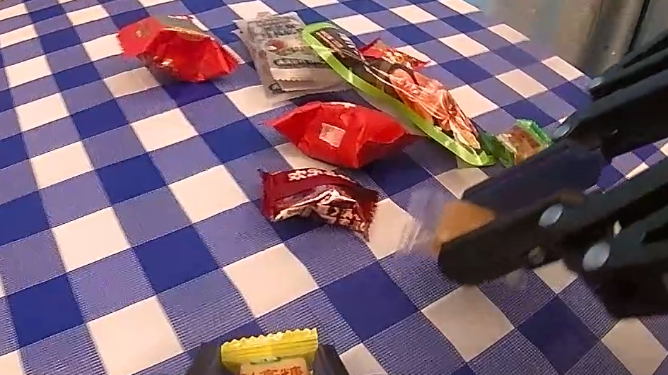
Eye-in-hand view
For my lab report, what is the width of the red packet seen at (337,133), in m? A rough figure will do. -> 0.03 m
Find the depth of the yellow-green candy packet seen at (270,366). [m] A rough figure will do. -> 0.15 m
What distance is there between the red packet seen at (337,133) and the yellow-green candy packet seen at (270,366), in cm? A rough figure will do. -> 12 cm
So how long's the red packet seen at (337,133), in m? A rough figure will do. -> 0.06 m
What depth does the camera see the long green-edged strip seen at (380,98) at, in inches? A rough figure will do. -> 10 in
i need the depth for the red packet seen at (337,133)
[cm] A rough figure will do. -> 23 cm
